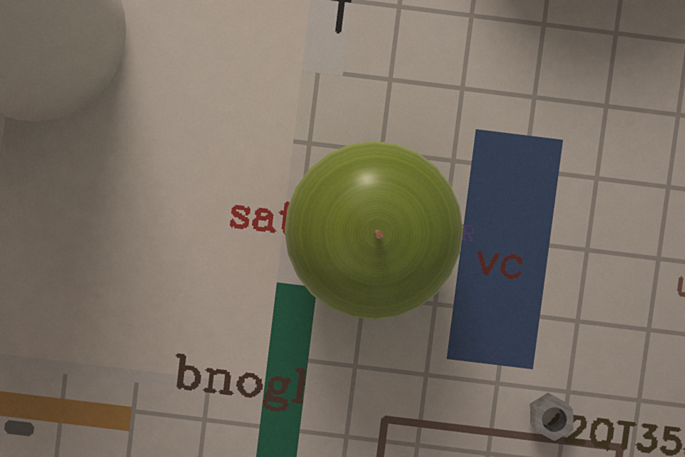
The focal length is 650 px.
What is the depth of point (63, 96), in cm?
25.9
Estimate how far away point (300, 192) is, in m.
0.237
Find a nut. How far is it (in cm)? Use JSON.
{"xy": [557, 427], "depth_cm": 28.2}
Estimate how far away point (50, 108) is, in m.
0.264
